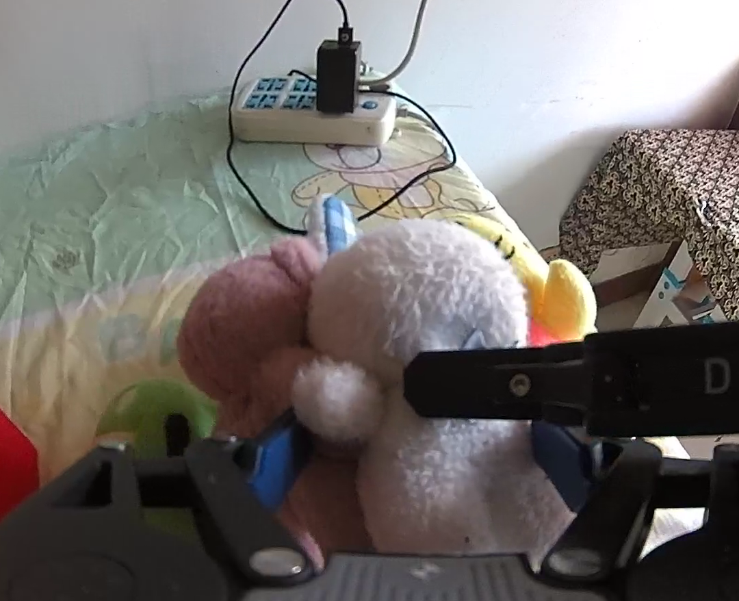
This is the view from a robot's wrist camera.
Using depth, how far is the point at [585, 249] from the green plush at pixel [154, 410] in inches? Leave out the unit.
38.8

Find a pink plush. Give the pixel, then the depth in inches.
[250, 341], 7.2 inches

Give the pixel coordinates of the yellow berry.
not in view

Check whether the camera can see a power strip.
yes

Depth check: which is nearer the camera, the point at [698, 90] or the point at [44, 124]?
point at [44, 124]

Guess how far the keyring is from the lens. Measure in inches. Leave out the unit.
keyring not visible

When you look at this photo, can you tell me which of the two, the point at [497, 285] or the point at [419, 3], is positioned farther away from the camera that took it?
point at [419, 3]

